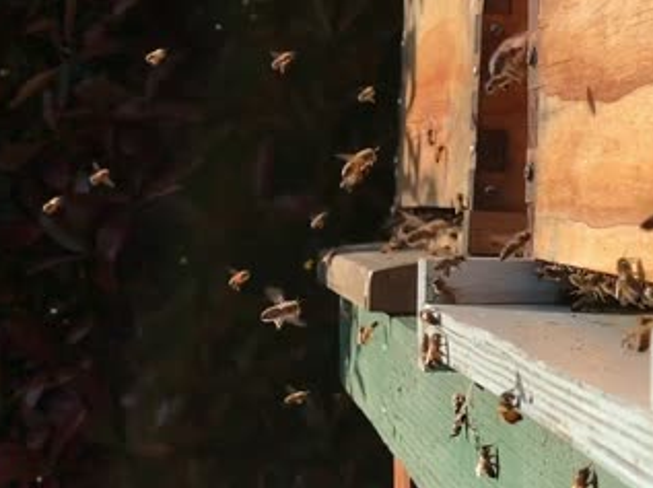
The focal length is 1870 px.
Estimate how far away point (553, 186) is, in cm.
35.5
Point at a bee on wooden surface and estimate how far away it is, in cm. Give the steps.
Position in the image: (507, 62)
Edges: (491, 93), (526, 31)
Apparent size = sqrt((526 - 491)^2 + (93 - 31)^2) = 71 px
Actual size ≈ 1.5 cm
Depth = focal length * actual size / apparent size = 1870 * 1.5 / 71 = 39.5 cm
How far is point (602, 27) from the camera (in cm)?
33.1
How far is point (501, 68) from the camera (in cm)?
39.7
